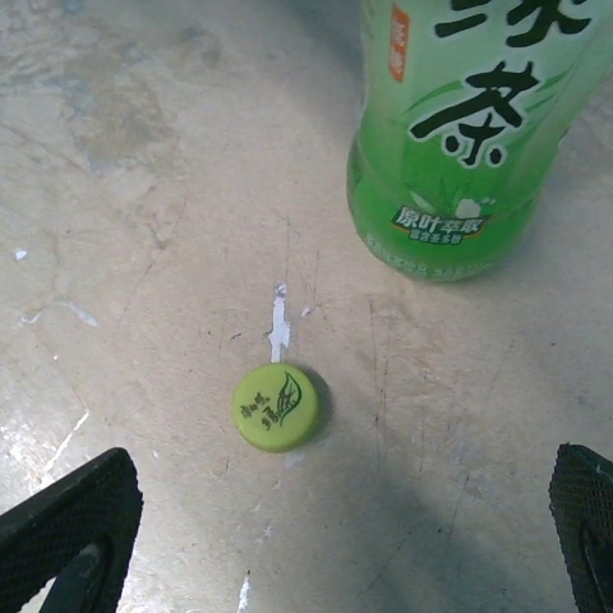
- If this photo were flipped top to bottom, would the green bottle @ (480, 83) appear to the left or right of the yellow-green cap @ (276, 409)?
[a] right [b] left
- [a]
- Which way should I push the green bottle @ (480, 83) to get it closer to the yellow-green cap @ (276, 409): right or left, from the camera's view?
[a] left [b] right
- [a]
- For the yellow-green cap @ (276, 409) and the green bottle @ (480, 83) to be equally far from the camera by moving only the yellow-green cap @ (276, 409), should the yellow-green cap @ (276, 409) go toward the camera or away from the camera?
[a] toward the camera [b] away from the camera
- [a]
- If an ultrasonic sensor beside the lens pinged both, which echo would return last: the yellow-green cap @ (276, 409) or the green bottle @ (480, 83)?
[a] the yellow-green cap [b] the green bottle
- [a]
